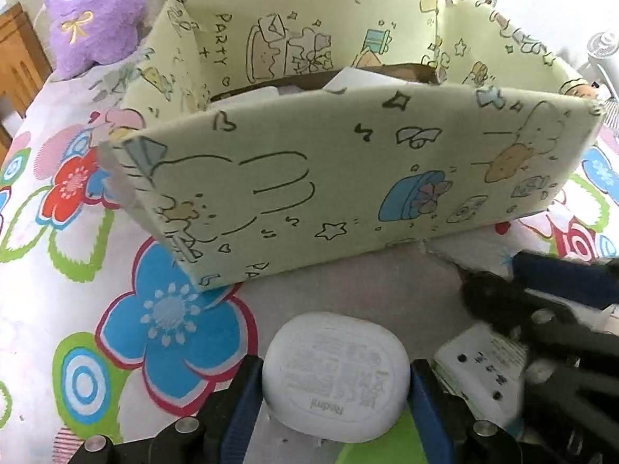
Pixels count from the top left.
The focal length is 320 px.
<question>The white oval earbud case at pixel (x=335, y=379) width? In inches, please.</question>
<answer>around 2.0 inches</answer>
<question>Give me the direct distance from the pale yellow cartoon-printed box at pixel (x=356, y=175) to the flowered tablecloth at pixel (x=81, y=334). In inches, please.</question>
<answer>around 6.3 inches</answer>
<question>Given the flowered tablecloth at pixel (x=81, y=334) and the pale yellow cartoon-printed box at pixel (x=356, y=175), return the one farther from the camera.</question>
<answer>the flowered tablecloth</answer>
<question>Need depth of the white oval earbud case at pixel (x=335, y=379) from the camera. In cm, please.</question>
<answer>around 10.2 centimeters</answer>
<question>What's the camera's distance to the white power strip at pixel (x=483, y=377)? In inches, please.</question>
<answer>around 4.5 inches</answer>
